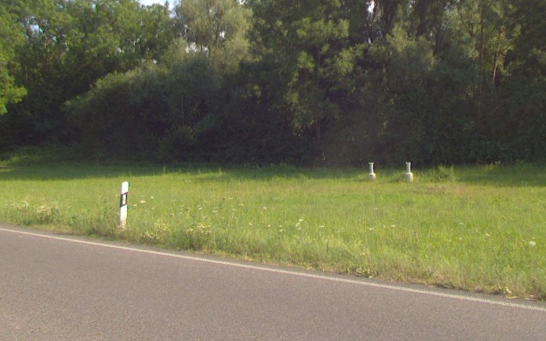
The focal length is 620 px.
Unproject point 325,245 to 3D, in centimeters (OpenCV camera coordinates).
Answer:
(90, 125, 1068)

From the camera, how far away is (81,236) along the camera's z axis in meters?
12.1

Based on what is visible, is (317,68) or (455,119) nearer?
(455,119)

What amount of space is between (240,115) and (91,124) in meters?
14.2

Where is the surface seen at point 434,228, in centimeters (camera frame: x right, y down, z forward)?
(348, 121, 1348)

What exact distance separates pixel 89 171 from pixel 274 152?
49.2ft

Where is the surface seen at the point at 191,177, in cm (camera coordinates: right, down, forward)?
(-521, 41, 3932)

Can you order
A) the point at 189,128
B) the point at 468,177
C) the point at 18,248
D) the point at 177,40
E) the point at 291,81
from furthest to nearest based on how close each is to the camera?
the point at 177,40
the point at 189,128
the point at 291,81
the point at 468,177
the point at 18,248

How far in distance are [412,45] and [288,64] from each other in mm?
7938

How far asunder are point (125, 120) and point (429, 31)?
2765 centimetres

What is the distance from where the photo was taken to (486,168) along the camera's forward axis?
32150 millimetres

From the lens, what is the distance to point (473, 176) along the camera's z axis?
3192 centimetres

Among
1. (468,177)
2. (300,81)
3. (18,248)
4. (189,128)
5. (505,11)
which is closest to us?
(18,248)

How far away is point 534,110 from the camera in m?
38.4

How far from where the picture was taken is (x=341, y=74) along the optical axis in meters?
39.2

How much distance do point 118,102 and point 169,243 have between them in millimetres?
45591

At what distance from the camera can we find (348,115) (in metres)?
46.5

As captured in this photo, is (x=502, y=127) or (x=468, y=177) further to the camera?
(x=502, y=127)

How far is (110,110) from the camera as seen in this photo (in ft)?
176

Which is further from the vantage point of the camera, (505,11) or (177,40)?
(177,40)

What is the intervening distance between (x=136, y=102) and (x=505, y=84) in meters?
27.7

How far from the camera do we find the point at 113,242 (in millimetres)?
11143

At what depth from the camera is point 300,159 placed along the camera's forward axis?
4245 cm
